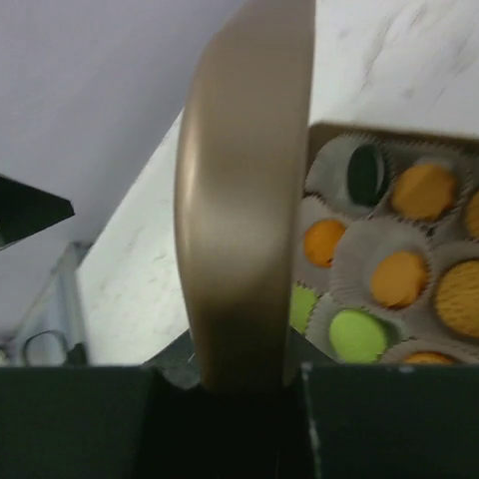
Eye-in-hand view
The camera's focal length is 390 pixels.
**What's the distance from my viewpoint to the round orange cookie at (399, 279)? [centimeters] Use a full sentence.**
The depth of the round orange cookie at (399, 279) is 27.2 centimeters.

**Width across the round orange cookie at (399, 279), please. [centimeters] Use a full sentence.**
Width-wise, the round orange cookie at (399, 279) comes in at 3.5 centimeters.

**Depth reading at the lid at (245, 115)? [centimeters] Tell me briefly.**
The depth of the lid at (245, 115) is 5.8 centimeters.

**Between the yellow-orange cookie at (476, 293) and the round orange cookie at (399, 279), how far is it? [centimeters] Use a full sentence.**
The straight-line distance between the round orange cookie at (399, 279) and the yellow-orange cookie at (476, 293) is 4.8 centimeters.

